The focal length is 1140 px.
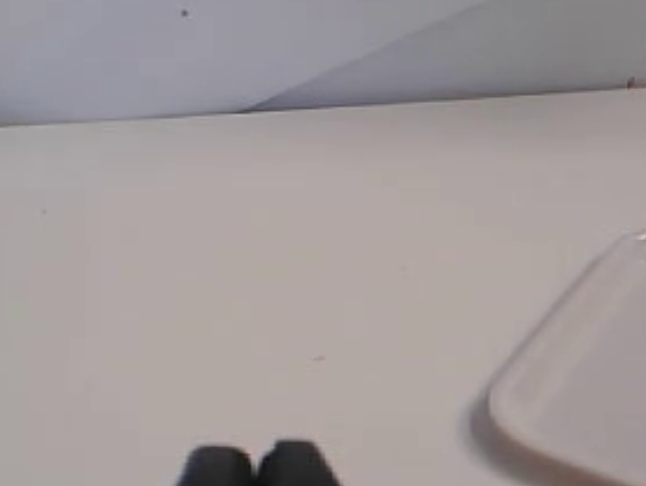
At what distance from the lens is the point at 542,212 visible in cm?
59.3

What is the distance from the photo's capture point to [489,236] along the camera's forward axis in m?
0.571

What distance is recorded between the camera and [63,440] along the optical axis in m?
0.431

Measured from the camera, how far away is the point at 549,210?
1.952ft

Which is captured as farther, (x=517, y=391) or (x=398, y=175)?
(x=398, y=175)

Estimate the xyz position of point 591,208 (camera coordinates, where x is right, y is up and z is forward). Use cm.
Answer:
(13.7, 1.8, 59.8)

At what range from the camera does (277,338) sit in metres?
0.493

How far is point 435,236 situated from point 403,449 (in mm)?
167

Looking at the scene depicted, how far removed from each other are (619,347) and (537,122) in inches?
9.57

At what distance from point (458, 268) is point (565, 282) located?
0.049 meters

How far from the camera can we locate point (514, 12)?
2.316 feet

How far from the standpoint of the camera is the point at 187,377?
467 mm

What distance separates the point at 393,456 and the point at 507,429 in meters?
0.043

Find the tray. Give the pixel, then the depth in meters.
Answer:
(621, 373), 0.467 meters

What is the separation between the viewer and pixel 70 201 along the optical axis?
610 mm

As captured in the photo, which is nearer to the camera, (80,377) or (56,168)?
(80,377)

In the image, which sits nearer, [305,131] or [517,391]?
[517,391]

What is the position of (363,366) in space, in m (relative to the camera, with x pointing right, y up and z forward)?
(0.017, -0.051, 0.474)
